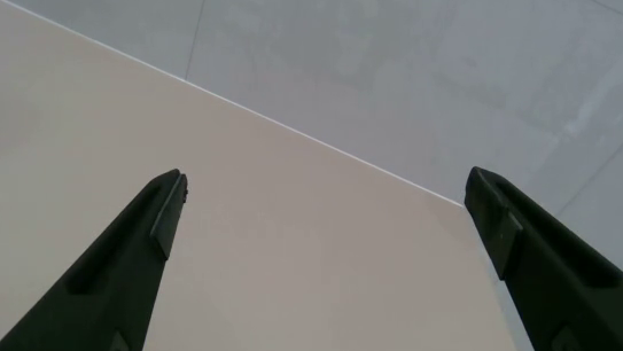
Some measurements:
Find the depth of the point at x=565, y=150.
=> It's 69.2 cm away.
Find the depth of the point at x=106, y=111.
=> It's 47.5 cm away.
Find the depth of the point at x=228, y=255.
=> It's 36.9 cm away.
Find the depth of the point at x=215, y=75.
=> It's 73.2 cm away.
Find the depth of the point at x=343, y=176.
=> It's 56.1 cm away.
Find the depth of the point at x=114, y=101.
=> It's 49.9 cm away.
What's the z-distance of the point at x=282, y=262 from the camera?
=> About 38.9 cm from the camera.
